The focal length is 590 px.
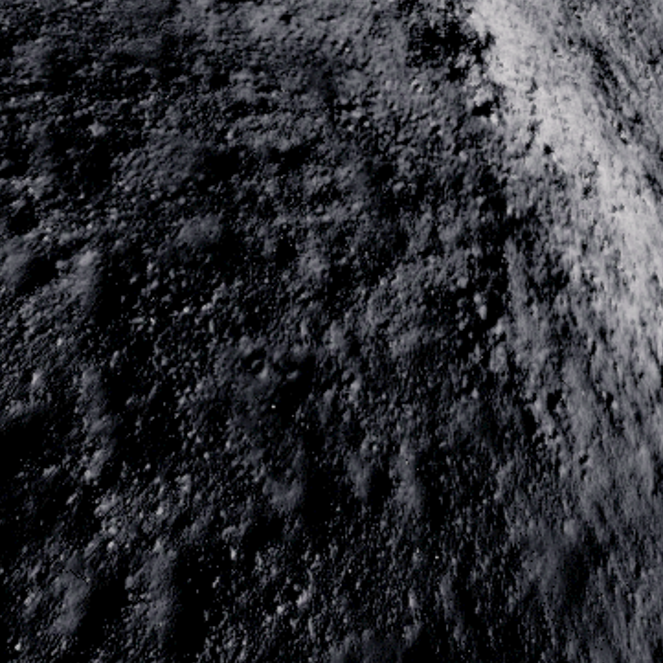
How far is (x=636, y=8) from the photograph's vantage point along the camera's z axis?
5182 centimetres

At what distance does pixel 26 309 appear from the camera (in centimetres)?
756

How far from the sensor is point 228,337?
29.8 feet

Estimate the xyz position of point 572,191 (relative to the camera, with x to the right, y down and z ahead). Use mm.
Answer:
(8042, -4804, 19680)

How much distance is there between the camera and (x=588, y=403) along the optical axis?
1379cm

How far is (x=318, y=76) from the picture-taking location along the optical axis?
43.7 feet

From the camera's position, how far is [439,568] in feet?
31.0

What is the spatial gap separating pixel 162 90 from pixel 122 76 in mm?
767

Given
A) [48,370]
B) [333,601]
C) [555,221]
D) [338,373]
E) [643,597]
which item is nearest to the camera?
[48,370]

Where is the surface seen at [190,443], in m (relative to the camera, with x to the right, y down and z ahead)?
(-1.90, 1.42, 8.09)

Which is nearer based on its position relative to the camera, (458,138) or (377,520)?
(377,520)

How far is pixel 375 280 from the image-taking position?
11437 mm

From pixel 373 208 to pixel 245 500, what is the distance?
6678 mm

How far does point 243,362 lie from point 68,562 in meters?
3.39

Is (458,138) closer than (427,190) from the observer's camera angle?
No

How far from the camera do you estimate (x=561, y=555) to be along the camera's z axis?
10959 millimetres

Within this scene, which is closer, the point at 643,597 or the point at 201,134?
the point at 201,134

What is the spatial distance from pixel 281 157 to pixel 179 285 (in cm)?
396

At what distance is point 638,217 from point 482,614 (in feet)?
64.6

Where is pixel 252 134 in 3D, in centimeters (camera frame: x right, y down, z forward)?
(-159, -395, 1117)

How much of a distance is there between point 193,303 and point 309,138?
514cm

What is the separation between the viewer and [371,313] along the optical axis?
10998 mm

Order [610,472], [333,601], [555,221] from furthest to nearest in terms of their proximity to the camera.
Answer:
[555,221] → [610,472] → [333,601]
